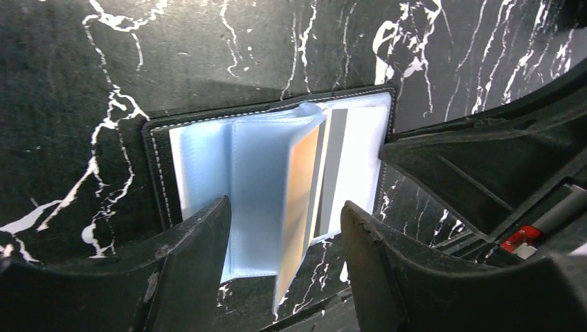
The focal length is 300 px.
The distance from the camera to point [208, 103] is 0.137 metres.
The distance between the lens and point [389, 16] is 0.175 metres.
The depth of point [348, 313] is 0.290 metres.
